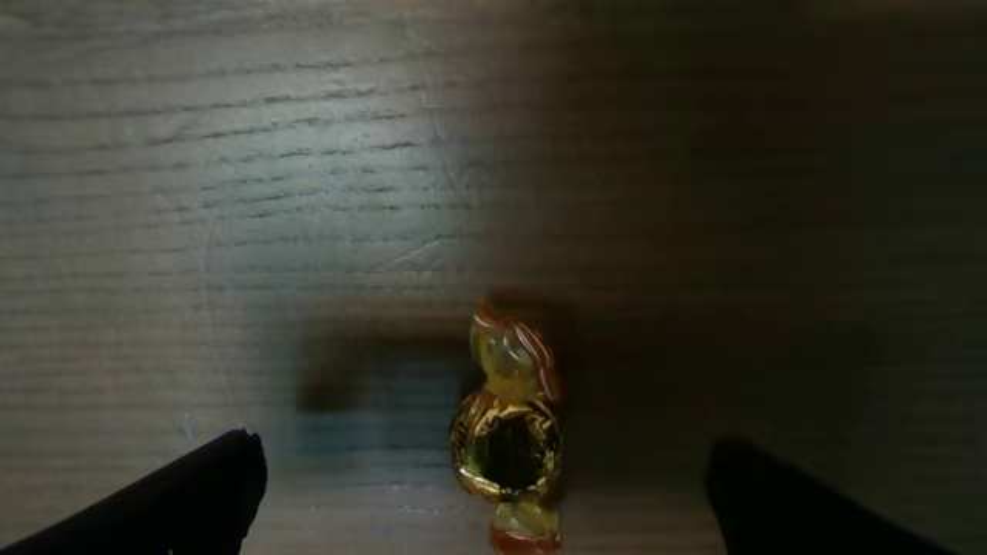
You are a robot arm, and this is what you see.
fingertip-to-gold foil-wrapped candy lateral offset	right: 0.1in
